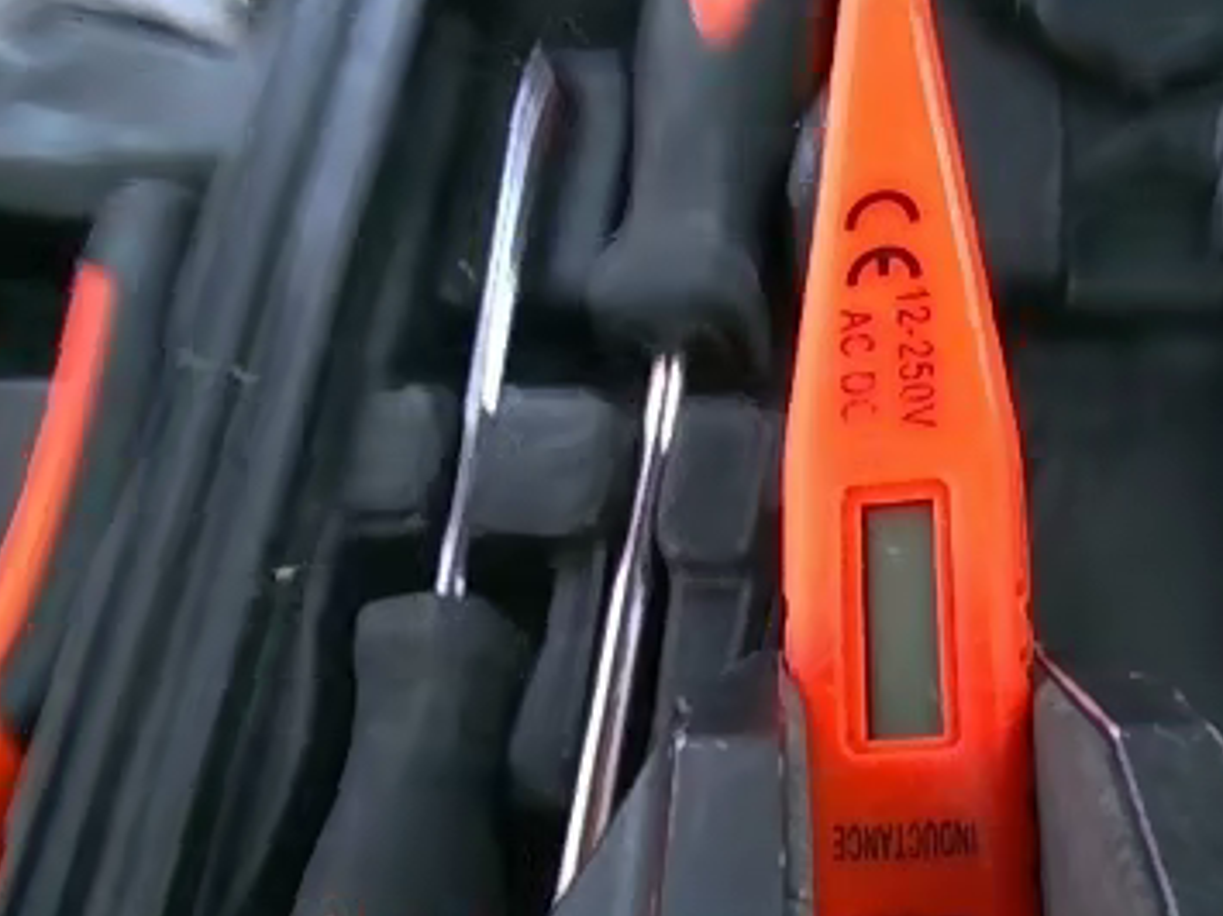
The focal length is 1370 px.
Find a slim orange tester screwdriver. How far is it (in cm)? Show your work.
Location: (890, 518)
Endpoints: (786, 566), (1023, 555)
Size in the image = sqrt((1023 - 786)^2 + (566 - 555)^2) = 237 px
Actual size ≈ 1.7 cm
Depth = focal length * actual size / size in the image = 1370 * 1.7 / 237 = 9.8 cm
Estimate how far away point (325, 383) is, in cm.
16.6
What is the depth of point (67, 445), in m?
0.161
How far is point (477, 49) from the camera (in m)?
0.195
